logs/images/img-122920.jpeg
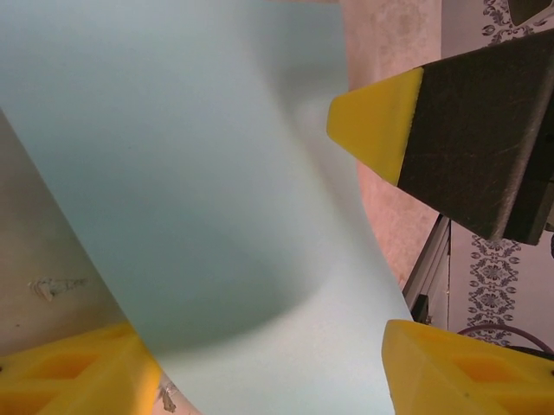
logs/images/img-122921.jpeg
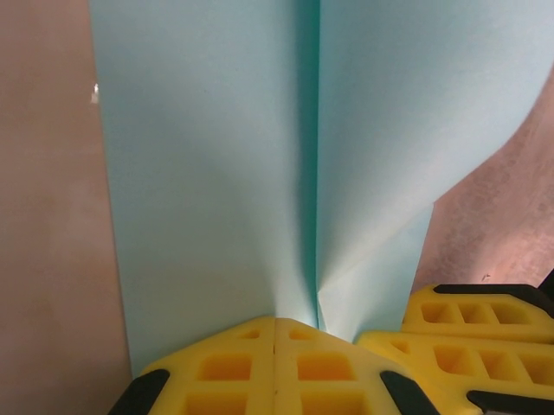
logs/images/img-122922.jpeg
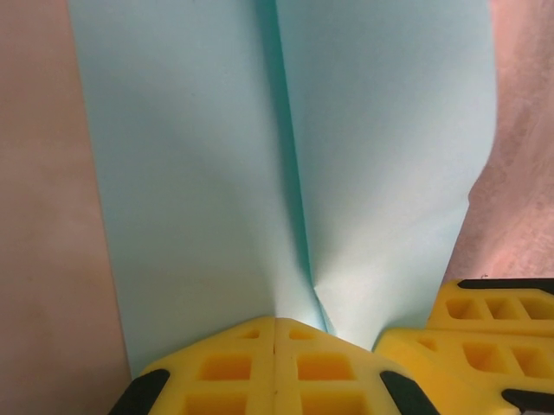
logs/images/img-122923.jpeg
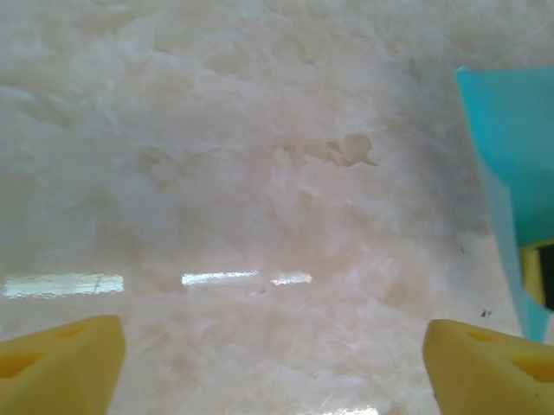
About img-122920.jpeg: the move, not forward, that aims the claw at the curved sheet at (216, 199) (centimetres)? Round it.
2 left, then 2 up
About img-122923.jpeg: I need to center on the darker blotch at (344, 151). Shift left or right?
right
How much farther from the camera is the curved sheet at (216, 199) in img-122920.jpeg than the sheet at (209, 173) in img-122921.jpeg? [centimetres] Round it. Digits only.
6
